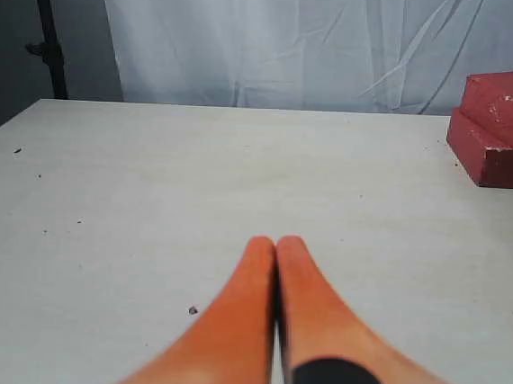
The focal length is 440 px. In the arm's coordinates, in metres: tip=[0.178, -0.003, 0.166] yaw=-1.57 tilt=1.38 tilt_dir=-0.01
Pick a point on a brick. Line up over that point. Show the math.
Brick: at (492, 164)
Where the gripper would land: below the picture
Offset right in the picture ≈ 0.251 m
Offset up in the picture ≈ 0.329 m
Picture right, in the arm's axes = (cos(yaw), sin(yaw)) = (cos(-1.57), sin(-1.57)) = (0.001, -1.000)
Picture up, in the arm's axes = (-sin(yaw), cos(yaw)) = (1.000, 0.001)
Move = offset right * picture right + offset up * picture up = 0.251 * (0.001, -1.000) + 0.329 * (1.000, 0.001) = (0.329, -0.251) m
Target = tip + move = (0.178, -0.003) + (0.329, -0.251) = (0.507, -0.254) m
Length of the move = sqrt(0.329^2 + (-0.251)^2) = 0.414 m
Already lined up (within 0.02 m)? 0.414 >= 0.02, so no
